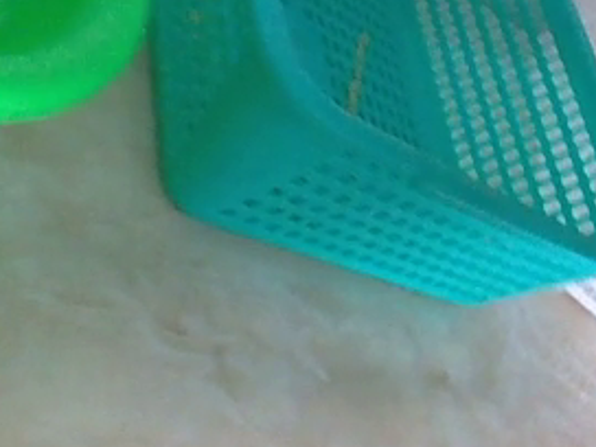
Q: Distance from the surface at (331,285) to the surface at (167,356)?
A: 0.104 meters
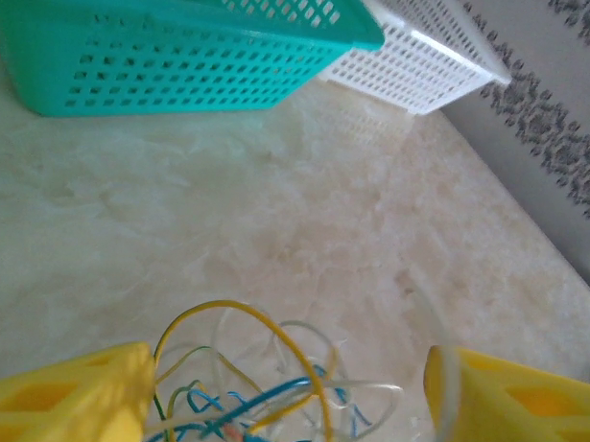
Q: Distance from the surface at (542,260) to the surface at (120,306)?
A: 0.512 meters
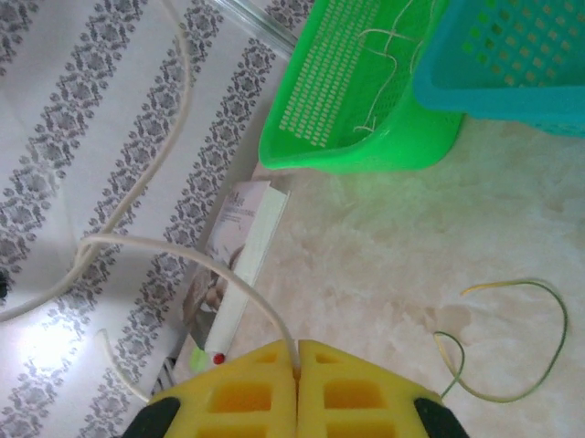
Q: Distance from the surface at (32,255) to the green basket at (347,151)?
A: 0.609 meters
